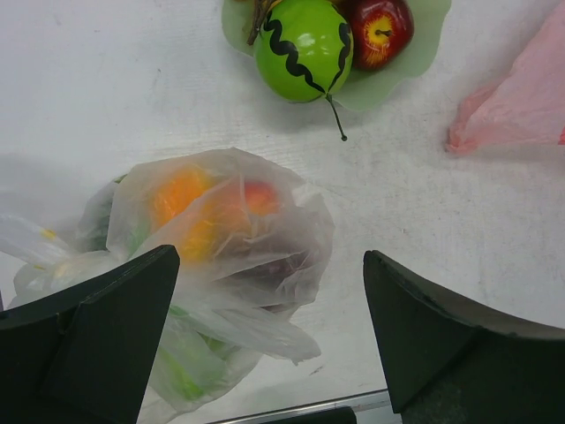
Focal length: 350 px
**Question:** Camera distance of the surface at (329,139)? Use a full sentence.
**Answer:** The distance from the camera to the surface at (329,139) is 39.1cm.

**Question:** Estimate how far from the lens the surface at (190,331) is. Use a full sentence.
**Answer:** In camera coordinates, the surface at (190,331) has a depth of 26.4cm.

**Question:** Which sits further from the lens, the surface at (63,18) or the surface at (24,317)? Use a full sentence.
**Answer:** Ranking the surface at (24,317) and the surface at (63,18) by depth, the farther comes out as the surface at (63,18).

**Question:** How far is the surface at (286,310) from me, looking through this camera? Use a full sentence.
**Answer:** The surface at (286,310) appears at a camera distance of 32.7cm.

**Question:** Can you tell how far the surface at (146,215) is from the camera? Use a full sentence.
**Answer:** Seen from the camera, the surface at (146,215) lies at a depth of 26.1cm.

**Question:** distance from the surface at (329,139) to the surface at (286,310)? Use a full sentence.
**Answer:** The actual distance between the surface at (329,139) and the surface at (286,310) is close to 19.3cm.

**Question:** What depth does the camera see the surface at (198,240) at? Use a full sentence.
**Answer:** The surface at (198,240) sits 25.4cm from the camera.

